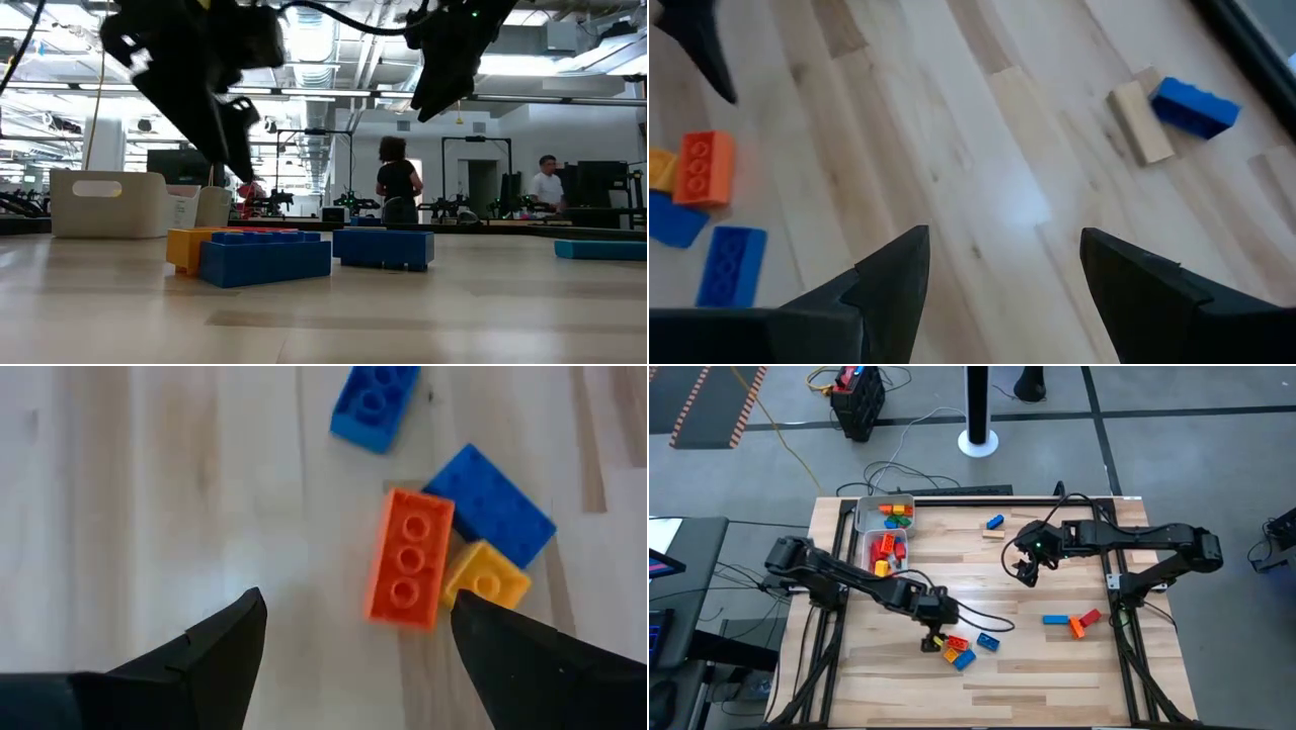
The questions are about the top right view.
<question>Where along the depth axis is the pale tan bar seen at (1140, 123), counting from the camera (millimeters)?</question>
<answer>around 286 millimeters</answer>
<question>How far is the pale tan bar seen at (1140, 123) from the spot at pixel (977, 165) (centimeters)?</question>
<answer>around 14.8 centimeters</answer>
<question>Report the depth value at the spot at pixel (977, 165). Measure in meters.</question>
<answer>around 0.297 meters</answer>
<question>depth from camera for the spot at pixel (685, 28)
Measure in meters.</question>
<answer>around 0.194 meters</answer>
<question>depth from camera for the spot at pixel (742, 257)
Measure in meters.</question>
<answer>around 0.265 meters</answer>
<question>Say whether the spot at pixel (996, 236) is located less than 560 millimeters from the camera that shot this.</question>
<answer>yes</answer>
